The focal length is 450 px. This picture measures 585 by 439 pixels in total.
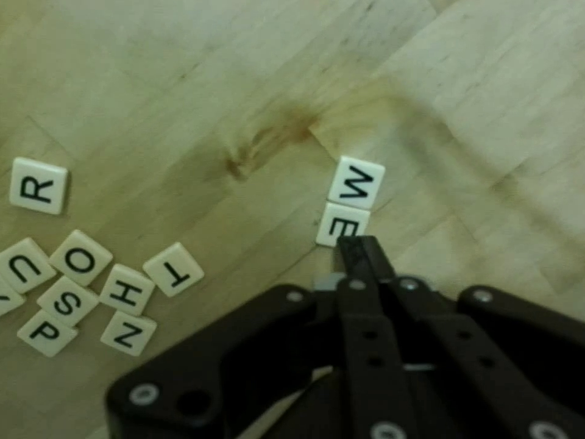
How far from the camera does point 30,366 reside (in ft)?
0.649

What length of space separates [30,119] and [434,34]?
150 mm

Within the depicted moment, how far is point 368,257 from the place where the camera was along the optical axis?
0.149m

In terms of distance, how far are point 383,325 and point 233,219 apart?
0.096 meters

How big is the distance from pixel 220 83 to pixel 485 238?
0.428ft

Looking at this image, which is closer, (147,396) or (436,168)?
(147,396)

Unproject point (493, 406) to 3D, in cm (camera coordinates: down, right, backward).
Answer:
(3.1, 3.4, -7.6)

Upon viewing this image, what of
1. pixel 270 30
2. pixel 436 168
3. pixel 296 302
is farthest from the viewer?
pixel 436 168

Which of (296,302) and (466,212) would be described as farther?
(466,212)

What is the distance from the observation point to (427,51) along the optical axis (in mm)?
167

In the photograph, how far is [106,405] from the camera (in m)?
0.080

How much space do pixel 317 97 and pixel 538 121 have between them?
0.294 ft

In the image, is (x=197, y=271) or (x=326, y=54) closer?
(x=326, y=54)

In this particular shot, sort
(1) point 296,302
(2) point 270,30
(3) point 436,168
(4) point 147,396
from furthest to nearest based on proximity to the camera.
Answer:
1. (3) point 436,168
2. (2) point 270,30
3. (1) point 296,302
4. (4) point 147,396

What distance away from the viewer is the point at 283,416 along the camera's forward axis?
8.4cm

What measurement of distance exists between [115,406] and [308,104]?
0.406 feet

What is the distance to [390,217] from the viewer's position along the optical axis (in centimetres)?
19.0

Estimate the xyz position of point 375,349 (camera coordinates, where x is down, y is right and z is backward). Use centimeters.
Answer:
(2.7, 1.7, -9.3)

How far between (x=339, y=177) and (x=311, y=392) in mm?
105

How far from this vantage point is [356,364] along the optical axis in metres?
0.088

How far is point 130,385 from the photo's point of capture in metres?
0.087

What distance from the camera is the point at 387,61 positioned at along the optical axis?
166 mm

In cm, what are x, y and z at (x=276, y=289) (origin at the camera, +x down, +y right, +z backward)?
(1.9, -0.5, -12.2)
